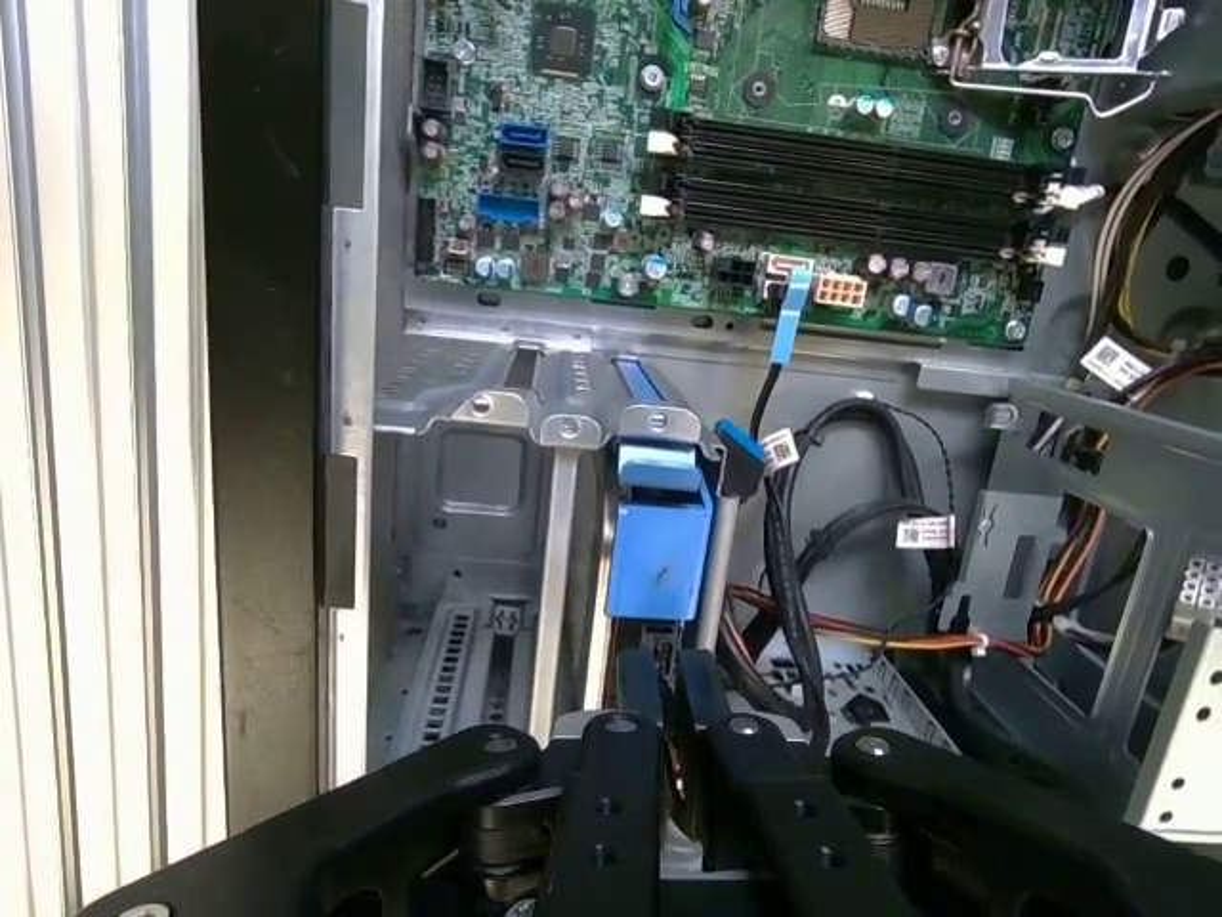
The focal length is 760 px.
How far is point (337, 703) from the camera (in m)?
0.161
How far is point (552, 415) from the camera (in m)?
0.158
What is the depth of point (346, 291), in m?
0.137
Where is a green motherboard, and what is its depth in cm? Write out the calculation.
Pixel: (646, 153)
Edge pixels: (414, 113), (1041, 180)
Span in pixels = sqrt((1041 - 414)^2 + (180 - 113)^2) = 631 px
Physical span ≈ 23.5 cm
Depth = focal length * physical span / span in pixels = 760 * 23.5 / 631 = 28.3 cm
